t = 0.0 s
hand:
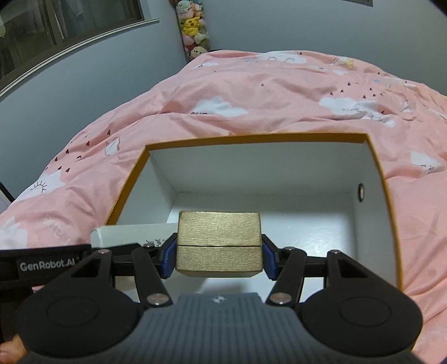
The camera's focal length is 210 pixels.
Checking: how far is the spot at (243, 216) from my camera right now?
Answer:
13.4 centimetres.
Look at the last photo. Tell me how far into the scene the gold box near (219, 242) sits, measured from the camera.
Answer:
12.5 centimetres.
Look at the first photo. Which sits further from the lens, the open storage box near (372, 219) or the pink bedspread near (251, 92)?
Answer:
The pink bedspread.
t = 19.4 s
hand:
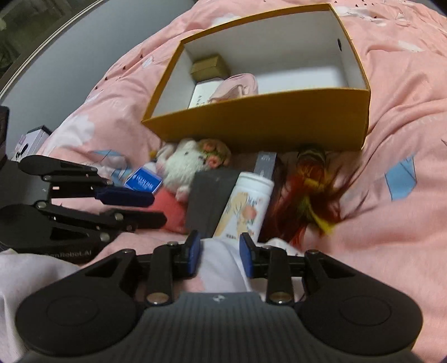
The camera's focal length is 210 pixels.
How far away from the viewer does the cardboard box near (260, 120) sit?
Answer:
23.2 centimetres.
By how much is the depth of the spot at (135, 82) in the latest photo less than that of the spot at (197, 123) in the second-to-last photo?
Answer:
8.1 centimetres.
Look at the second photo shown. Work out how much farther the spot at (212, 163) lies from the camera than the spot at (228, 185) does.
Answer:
4.0 centimetres.
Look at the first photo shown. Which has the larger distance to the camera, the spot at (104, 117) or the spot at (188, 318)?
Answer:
The spot at (104, 117).
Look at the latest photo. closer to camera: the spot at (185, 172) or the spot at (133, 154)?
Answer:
The spot at (185, 172).
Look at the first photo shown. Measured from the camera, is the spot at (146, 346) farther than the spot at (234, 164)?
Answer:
No.
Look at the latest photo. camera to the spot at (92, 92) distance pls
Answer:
55.5 centimetres.
